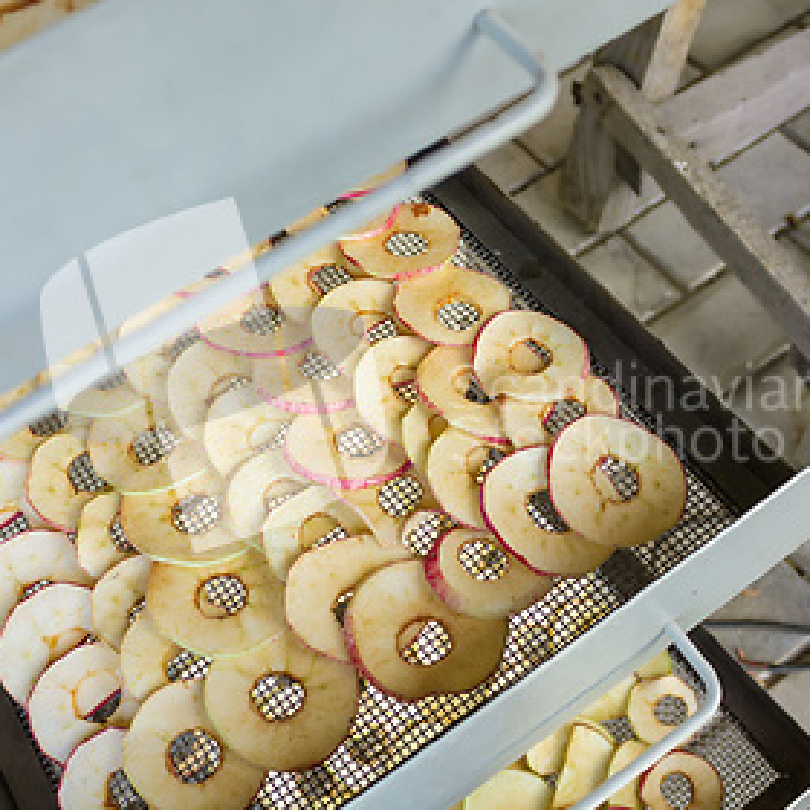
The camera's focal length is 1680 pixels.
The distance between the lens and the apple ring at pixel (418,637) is 75.6 centimeters.
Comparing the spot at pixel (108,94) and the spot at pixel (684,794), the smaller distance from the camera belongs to the spot at pixel (108,94).
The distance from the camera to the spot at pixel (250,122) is 52.4 centimeters.
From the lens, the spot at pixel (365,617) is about 74.7 centimeters away.
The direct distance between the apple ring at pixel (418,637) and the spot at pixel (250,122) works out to 30.8 centimeters.
